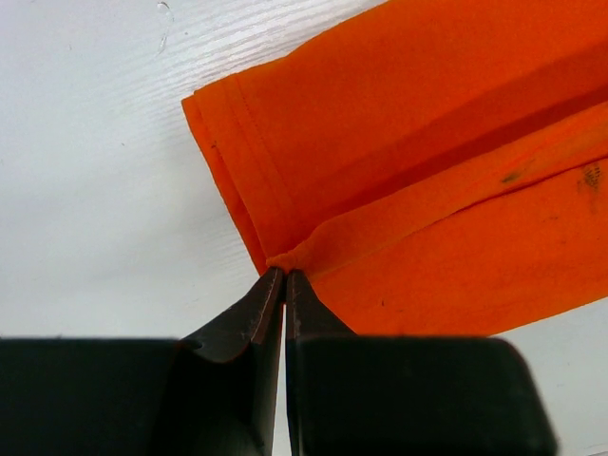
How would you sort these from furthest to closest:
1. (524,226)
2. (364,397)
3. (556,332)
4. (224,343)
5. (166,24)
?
(556,332) → (524,226) → (166,24) → (224,343) → (364,397)

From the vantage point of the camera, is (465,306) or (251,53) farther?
(465,306)

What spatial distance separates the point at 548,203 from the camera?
20.8 cm

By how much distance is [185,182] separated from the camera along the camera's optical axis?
0.210m

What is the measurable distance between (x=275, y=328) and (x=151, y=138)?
15.5 cm

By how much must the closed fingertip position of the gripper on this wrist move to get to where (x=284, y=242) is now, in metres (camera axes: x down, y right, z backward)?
(-0.012, -0.003, -0.063)

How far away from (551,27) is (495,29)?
0.027m

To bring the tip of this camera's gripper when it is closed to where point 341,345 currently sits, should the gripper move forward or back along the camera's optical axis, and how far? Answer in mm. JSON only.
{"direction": "back", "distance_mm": 115}

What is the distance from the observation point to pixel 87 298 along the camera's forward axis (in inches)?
9.34

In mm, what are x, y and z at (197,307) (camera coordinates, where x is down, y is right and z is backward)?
(48, -67, -240)

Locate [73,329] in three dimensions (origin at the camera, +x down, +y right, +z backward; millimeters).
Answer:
(64, -152, -246)

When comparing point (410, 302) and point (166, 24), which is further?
point (410, 302)

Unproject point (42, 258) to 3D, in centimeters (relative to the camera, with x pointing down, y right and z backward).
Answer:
(1.5, -15.9, -22.7)

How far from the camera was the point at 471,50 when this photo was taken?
0.181 m

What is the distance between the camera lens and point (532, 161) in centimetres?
19.8

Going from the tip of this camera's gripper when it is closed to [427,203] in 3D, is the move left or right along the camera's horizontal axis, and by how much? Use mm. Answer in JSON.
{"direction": "right", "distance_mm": 74}

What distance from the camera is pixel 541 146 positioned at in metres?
0.196

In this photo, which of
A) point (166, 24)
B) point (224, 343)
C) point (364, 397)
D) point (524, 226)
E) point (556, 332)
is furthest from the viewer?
point (556, 332)

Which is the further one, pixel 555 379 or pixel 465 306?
pixel 555 379

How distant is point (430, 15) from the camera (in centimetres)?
17.6

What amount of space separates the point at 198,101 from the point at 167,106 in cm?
1.7

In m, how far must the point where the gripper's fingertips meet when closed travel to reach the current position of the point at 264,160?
0.077

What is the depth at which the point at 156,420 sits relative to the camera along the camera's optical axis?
3.0 cm

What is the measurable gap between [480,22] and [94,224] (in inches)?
9.22

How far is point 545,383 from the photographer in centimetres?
26.4

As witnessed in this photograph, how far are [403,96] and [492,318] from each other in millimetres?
150

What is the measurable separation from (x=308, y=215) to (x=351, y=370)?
0.178m
